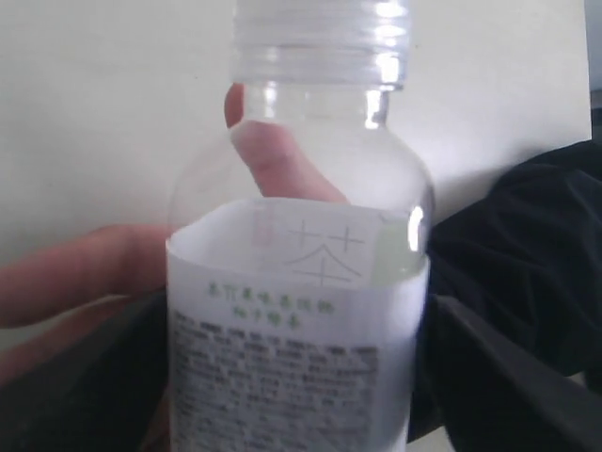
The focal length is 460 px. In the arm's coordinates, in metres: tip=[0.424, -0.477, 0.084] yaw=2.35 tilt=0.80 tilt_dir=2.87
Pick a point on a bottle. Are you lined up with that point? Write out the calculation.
Bottle: at (301, 311)
Going straight down, the gripper lands at: (305, 328)
Offset right in the picture ≈ -0.021 m
Offset up in the picture ≈ 0.010 m
Picture right, in the arm's axes = (cos(yaw), sin(yaw)) = (cos(2.35), sin(2.35)) = (-0.703, 0.711)
Picture up, in the arm's axes = (-sin(yaw), cos(yaw)) = (-0.711, -0.703)
Move = offset right * picture right + offset up * picture up = -0.021 * (-0.703, 0.711) + 0.010 * (-0.711, -0.703) = (0.008, -0.022) m
Target = tip + move = (0.424, -0.477) + (0.008, -0.022) = (0.432, -0.499) m
Length of the move = sqrt(0.008^2 + (-0.022)^2) = 0.023 m
Lined up (within 0.02 m)? 0.023 >= 0.02, so no
